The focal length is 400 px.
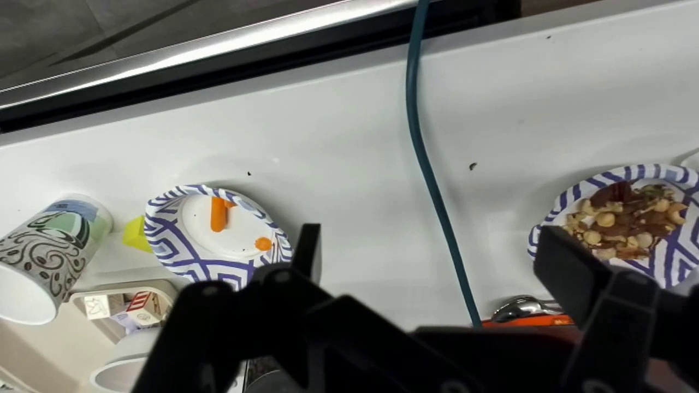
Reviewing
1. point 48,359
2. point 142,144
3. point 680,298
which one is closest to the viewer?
point 680,298

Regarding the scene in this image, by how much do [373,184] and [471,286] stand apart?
17.6 cm

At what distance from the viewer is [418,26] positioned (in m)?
0.299

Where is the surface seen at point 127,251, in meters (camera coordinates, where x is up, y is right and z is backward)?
(-0.065, -0.272, -0.485)

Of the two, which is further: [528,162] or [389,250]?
[389,250]

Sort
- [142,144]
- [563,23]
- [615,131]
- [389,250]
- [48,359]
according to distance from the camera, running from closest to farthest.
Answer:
[563,23], [615,131], [142,144], [389,250], [48,359]

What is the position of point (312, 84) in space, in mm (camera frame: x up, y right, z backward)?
(93, -33, -330)

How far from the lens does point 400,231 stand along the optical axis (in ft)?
1.363

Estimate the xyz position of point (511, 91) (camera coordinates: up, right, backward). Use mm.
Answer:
(83, 124, -312)

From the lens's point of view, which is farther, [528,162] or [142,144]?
[142,144]

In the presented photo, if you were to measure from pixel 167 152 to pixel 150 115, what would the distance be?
0.038 metres

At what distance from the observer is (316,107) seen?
341 mm

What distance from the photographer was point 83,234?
1.336ft

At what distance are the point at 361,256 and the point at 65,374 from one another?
609 mm

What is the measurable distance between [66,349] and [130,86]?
484mm

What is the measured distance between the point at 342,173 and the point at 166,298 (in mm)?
292

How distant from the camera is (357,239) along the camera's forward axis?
0.430 metres

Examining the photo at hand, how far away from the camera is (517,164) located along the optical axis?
1.152 ft

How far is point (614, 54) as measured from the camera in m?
0.287

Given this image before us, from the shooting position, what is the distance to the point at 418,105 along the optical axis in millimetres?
329

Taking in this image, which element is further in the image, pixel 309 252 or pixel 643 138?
pixel 643 138

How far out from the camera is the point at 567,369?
7.3 cm
